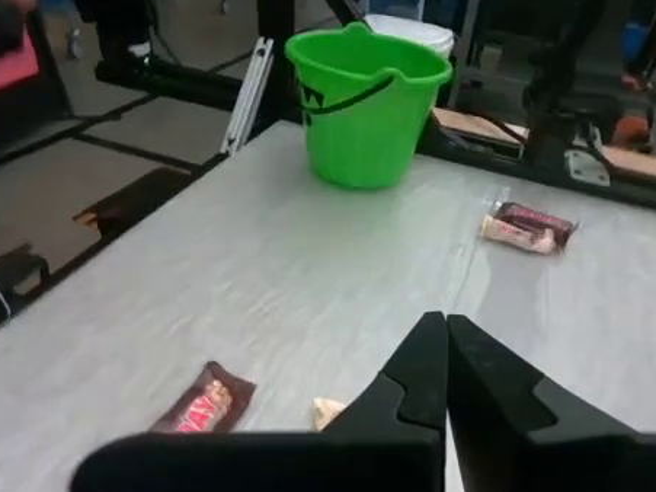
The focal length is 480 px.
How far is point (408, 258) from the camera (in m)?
0.43
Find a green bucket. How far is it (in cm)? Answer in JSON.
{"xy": [352, 54], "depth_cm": 52.7}
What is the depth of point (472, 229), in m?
0.49
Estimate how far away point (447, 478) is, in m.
0.28
